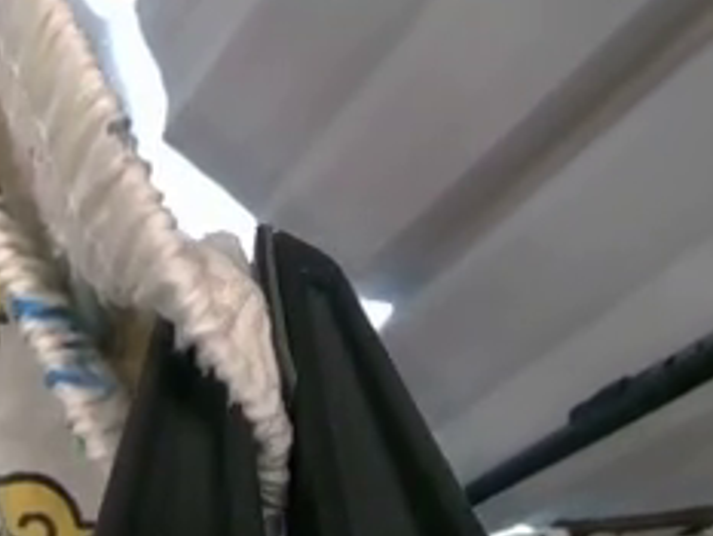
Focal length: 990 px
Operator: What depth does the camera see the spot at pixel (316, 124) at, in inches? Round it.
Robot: about 52 inches
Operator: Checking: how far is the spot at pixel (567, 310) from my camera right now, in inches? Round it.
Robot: about 48 inches
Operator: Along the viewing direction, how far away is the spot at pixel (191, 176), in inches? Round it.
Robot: about 56 inches
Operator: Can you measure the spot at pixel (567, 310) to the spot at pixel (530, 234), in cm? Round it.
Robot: about 10 centimetres
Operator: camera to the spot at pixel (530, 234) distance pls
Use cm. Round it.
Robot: about 121 centimetres
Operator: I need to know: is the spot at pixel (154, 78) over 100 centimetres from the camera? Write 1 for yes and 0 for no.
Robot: 1
